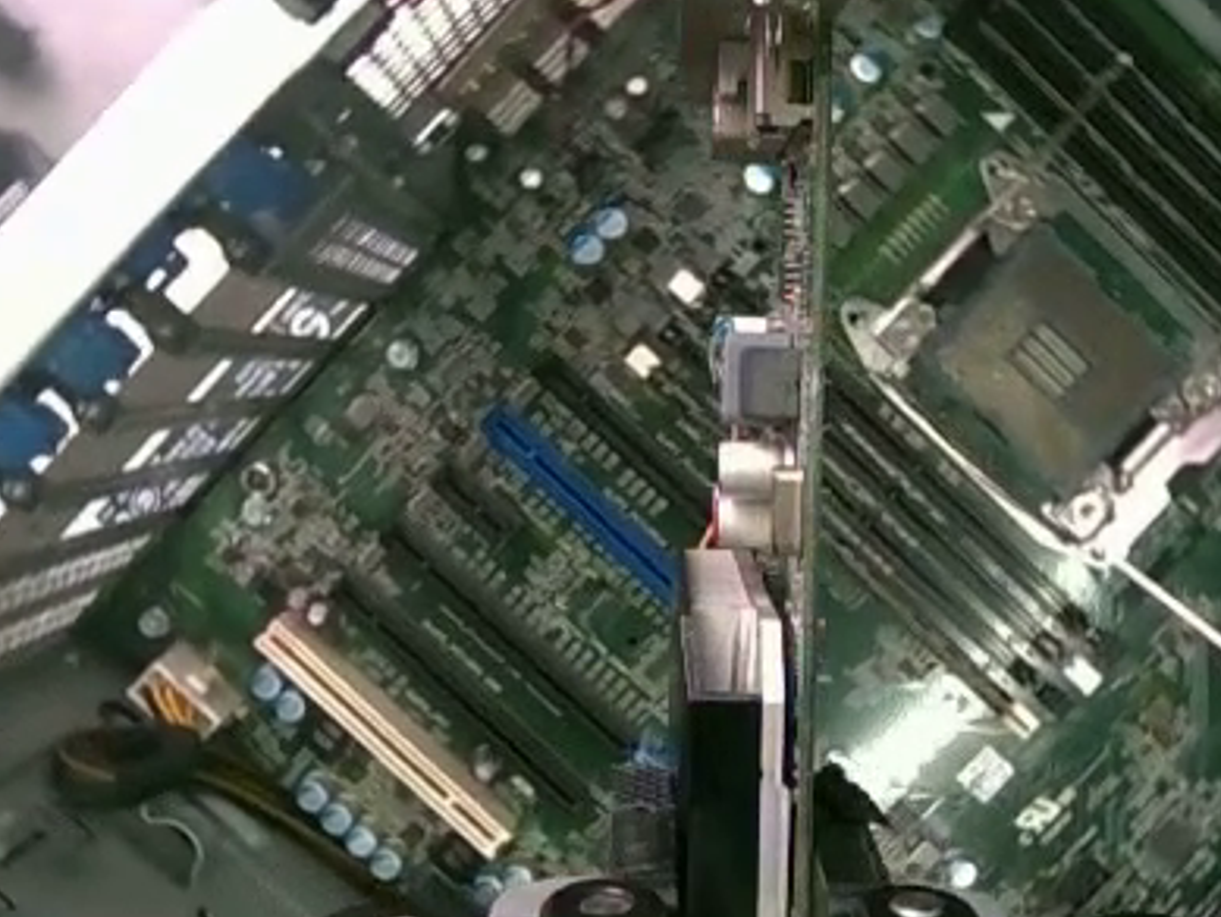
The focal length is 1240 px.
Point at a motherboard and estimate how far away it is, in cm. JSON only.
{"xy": [1178, 482], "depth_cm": 33.7}
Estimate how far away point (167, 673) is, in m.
0.316
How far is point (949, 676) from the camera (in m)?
0.343
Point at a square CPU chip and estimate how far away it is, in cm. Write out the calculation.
Location: (1040, 350)
Edges: (978, 289), (1124, 435)
Apparent size = sqrt((1124 - 978)^2 + (435 - 289)^2) = 206 px
Actual size ≈ 5.7 cm
Depth = focal length * actual size / apparent size = 1240 * 5.7 / 206 = 34.3 cm
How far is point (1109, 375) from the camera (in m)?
0.339
